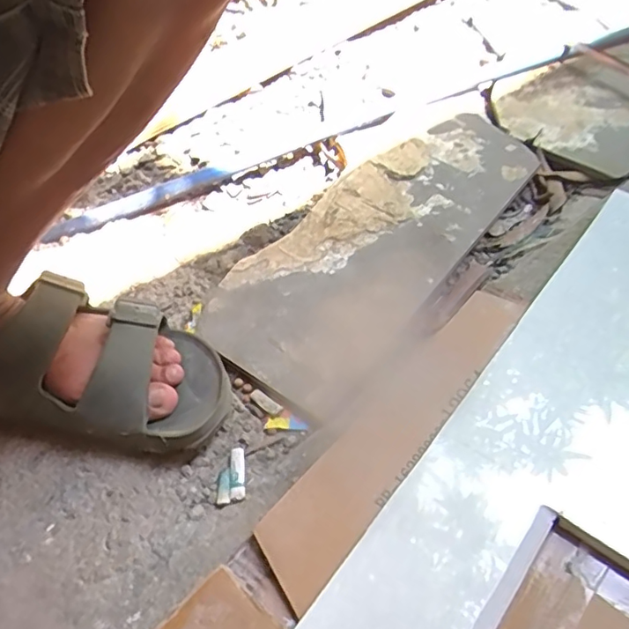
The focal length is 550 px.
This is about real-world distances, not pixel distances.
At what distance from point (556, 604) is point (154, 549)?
259 mm

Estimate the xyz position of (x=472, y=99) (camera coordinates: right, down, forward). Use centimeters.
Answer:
(22.9, -31.2, 79.9)

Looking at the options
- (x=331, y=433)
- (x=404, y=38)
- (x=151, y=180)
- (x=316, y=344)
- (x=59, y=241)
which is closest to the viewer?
(x=331, y=433)

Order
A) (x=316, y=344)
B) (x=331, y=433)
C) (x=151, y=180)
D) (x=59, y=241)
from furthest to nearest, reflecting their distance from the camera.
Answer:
(x=151, y=180) → (x=59, y=241) → (x=316, y=344) → (x=331, y=433)

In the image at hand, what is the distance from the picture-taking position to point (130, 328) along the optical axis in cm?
43.1

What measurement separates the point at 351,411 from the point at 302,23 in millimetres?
833

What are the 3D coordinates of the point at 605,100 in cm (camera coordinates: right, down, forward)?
(36.4, -26.7, 69.0)

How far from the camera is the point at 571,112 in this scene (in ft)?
2.255

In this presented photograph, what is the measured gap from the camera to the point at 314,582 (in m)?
0.339

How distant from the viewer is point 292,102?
827mm

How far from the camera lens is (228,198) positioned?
2.188ft

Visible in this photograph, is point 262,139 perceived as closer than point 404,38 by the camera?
Yes

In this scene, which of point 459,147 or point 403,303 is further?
point 459,147

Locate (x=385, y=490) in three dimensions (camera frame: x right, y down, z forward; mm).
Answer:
(49, 121, 381)

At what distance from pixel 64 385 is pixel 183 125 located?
49.5 cm

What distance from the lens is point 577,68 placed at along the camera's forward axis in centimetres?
74.2

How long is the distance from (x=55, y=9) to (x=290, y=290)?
33.5 cm

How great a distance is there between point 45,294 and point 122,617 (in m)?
0.241

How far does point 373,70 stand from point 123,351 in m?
0.631

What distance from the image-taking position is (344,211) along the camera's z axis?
59.8 cm

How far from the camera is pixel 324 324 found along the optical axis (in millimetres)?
509

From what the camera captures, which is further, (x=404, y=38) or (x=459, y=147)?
(x=404, y=38)

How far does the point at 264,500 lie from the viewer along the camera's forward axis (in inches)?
15.61
